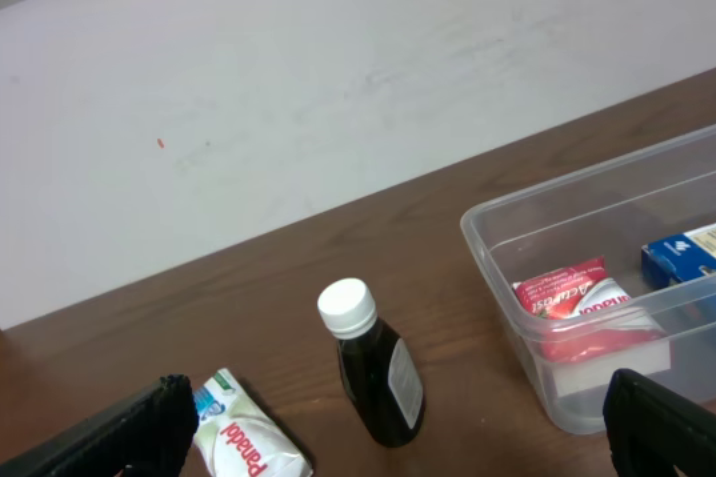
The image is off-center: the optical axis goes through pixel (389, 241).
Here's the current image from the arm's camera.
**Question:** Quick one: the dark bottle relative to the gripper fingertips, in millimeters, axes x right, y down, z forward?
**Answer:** (-5, 43, 156)

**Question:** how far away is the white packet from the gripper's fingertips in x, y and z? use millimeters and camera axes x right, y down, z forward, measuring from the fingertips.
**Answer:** (-88, 101, 177)

